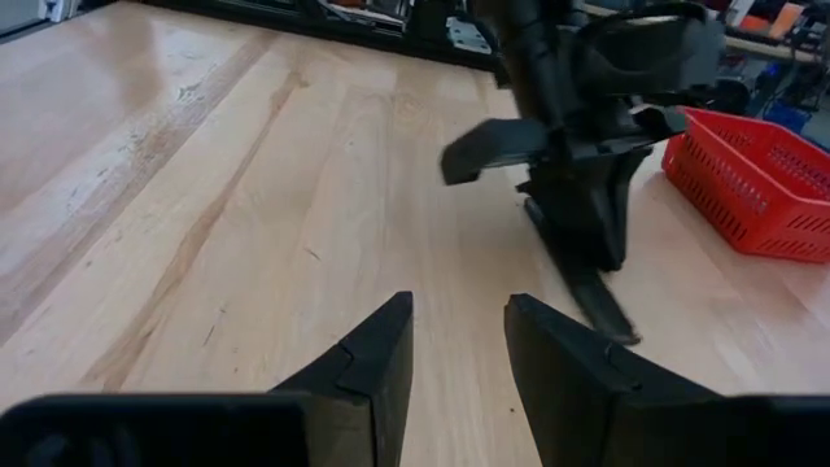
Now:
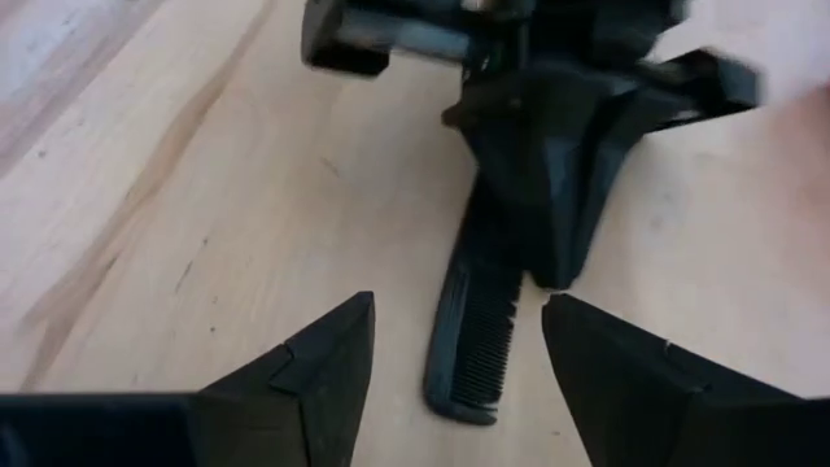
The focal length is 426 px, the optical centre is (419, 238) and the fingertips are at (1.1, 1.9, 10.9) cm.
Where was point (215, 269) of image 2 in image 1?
[233, 328]
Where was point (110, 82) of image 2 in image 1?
[137, 211]
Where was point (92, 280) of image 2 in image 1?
[135, 348]
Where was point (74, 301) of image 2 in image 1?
[123, 362]
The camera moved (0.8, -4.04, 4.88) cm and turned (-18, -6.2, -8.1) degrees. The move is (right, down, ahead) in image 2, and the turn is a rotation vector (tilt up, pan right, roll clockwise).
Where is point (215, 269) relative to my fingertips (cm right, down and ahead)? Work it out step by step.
Same point in image 1: (233, 328)
Lens distortion: small
With the camera's turn undone = (233, 328) rotated by (18, 6.2, 8.1) degrees = (286, 169)
Parallax in y = 169 − 269 = -100 px
Pixels from centre = 169 − 238 = -69 px
Depth = (focal length × move down − pixels from centre × move ahead) / parallax = (426 × (-4.04) − (-69) × 4.88) / (-100) = (-1721.04 − (-336.72)) / (-100) = -1384.32 / (-100) = 13.8 cm
Right of the camera = (x − centre x) × depth / focal length = (215 − 419) × 13.8 / 426 = -6.6 cm
Down from the camera = (y − centre y) × depth / focal length = (269 − 238) × 13.8 / 426 = 1.0 cm
From the fingertips = (right, down, depth) − fingertips = (-6.6, 1.0, 13.8) − (1.1, 1.9, 10.9) = (-7.7, -0.9, 2.9) cm
If I closed now, would that point be between the fingertips? no
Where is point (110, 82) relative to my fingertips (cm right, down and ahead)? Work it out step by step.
Same point in image 1: (137, 211)
Lens distortion: small
With the camera's turn undone = (137, 211) rotated by (18, 6.2, 8.1) degrees = (195, 37)
Parallax in x = 195 − 110 = 85 px
Pixels from centre = 195 − 419 = -224 px
Depth = (focal length × move right − pixels from centre × move ahead) / parallax = (426 × 0.8 − (-224) × 4.88) / 85 = (340.8 − (-1093.12)) / 85 = 1433.92 / 85 = 16.9 cm
Right of the camera ≈ -12.5 cm
Down from the camera ≈ -6.2 cm
From the fingertips = (right, down, depth) − fingertips = (-12.5, -6.2, 16.9) − (1.1, 1.9, 10.9) = (-13.6, -8.1, 6.0) cm
If I closed now, would that point be between the fingertips? no
